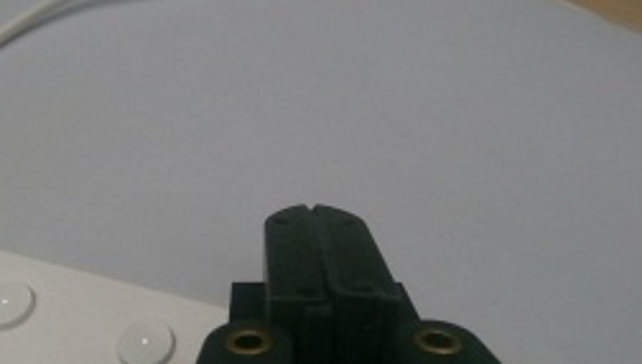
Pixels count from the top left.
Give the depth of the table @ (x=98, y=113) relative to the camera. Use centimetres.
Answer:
The table @ (x=98, y=113) sits about 24.9 cm away.
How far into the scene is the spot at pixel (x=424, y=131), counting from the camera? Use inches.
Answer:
The camera is 10.3 in from the spot at pixel (x=424, y=131).
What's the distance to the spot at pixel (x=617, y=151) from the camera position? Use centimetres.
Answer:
Roughly 26.4 cm from the viewpoint.
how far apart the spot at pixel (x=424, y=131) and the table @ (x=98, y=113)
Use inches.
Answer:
roughly 5.9 in
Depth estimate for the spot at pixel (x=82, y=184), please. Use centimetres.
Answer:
The spot at pixel (x=82, y=184) sits about 21.7 cm away.
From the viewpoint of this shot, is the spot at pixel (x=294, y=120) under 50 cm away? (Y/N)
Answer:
Y.
